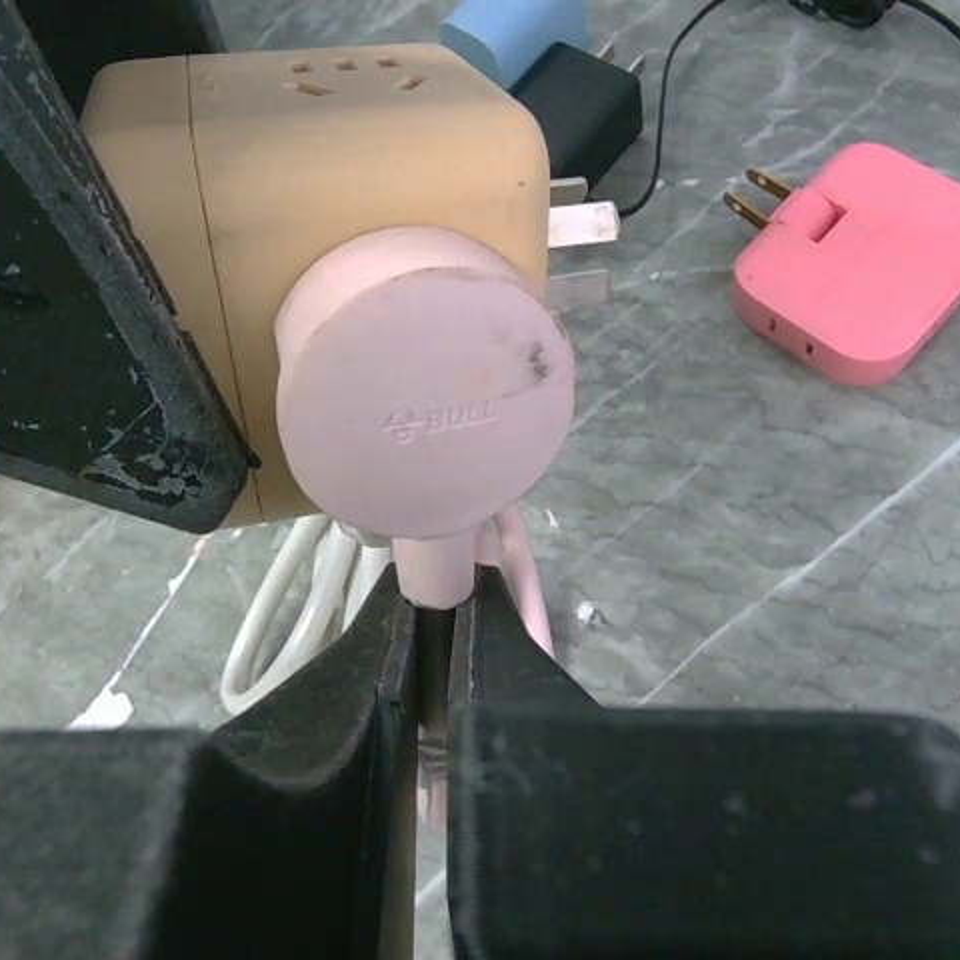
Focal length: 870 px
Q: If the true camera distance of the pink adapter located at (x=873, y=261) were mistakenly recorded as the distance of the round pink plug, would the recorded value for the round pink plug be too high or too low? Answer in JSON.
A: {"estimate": "too high"}
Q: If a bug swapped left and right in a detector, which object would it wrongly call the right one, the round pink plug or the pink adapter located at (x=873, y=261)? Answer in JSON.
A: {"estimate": "the round pink plug"}
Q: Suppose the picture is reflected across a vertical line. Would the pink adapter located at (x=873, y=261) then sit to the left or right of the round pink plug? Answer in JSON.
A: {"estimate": "left"}
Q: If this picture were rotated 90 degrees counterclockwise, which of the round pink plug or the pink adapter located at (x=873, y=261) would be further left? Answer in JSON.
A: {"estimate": "the pink adapter"}
